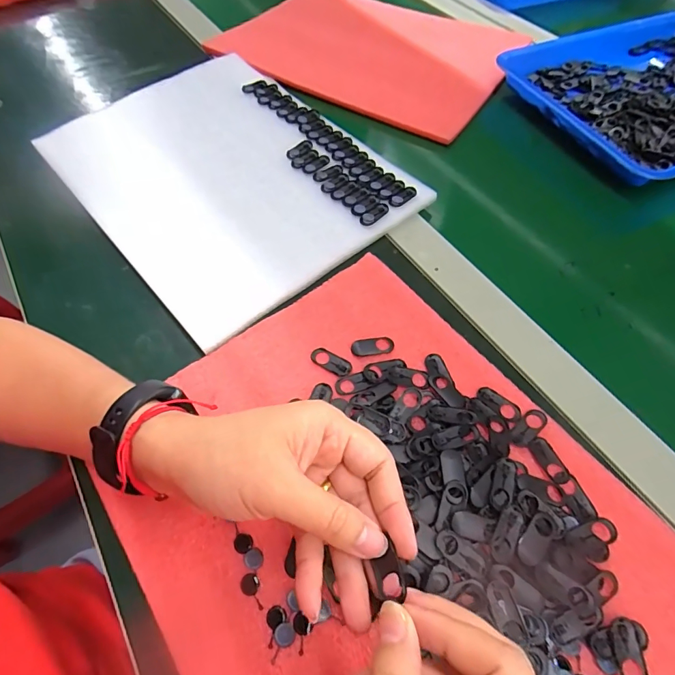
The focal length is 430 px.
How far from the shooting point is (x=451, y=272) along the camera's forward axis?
37.1 cm

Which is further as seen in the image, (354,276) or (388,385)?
(354,276)

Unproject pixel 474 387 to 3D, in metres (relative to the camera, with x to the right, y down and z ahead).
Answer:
(0.097, 0.035, 0.304)

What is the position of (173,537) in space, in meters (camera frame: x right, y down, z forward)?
(-0.098, 0.120, 0.258)

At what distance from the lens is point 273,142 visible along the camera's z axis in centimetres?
44.8

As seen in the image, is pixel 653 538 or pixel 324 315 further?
pixel 324 315

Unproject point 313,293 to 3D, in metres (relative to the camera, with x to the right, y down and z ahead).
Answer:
(-0.020, -0.036, 0.353)

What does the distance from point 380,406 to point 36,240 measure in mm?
349

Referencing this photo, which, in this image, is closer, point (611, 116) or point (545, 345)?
point (545, 345)

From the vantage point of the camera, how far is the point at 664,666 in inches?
8.77

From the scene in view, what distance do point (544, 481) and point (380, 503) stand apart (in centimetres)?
12.2

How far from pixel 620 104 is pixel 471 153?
22.4 cm

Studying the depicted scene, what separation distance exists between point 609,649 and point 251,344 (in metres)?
0.28

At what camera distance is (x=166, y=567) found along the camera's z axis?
0.814 ft

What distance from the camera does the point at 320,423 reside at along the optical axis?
21.0 centimetres

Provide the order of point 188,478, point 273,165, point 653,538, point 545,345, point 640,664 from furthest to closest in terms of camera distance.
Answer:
point 273,165 → point 545,345 → point 653,538 → point 640,664 → point 188,478

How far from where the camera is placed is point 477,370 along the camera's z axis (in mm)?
311

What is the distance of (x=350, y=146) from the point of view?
44.4 centimetres

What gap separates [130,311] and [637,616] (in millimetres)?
395

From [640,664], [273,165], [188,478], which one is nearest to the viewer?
[188,478]

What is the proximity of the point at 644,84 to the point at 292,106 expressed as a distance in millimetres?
423

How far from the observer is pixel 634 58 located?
0.58 metres

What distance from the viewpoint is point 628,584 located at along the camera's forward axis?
0.788 feet
